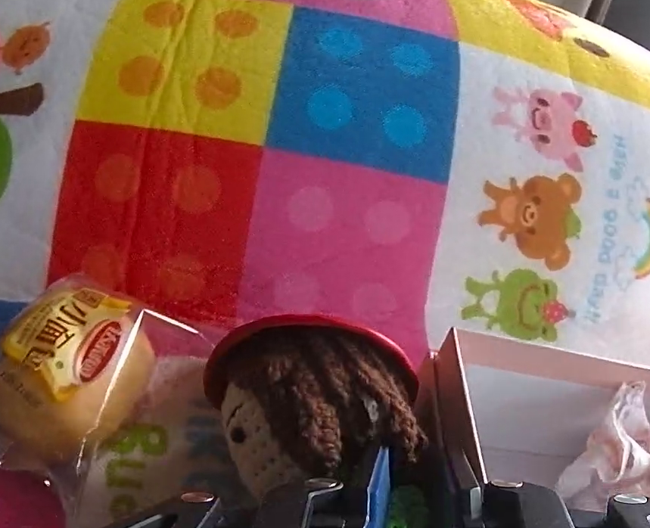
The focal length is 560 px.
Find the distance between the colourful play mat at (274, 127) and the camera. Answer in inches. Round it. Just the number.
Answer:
11
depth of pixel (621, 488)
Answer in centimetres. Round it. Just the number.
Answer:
19
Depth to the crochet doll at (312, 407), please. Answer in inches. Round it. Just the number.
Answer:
6
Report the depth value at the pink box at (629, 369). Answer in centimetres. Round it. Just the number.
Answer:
21
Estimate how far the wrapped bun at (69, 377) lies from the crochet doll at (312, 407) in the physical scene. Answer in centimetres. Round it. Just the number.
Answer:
9
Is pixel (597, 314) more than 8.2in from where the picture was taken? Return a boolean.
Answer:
True
